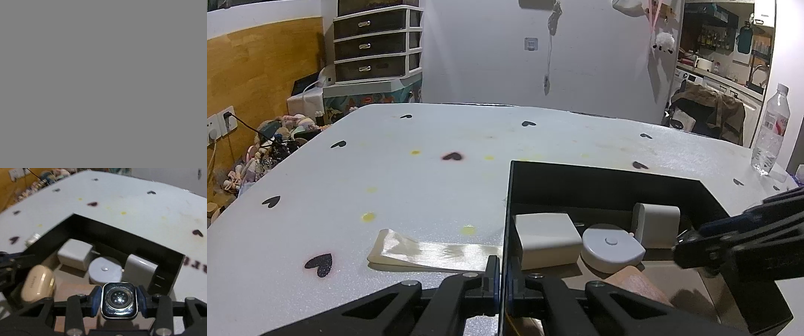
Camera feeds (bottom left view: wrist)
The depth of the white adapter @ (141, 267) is 19.4 cm.
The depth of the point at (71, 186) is 53.7 cm.
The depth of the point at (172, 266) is 18.7 cm.
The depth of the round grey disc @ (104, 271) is 22.5 cm.
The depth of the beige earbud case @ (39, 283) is 19.6 cm.
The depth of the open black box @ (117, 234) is 22.0 cm.
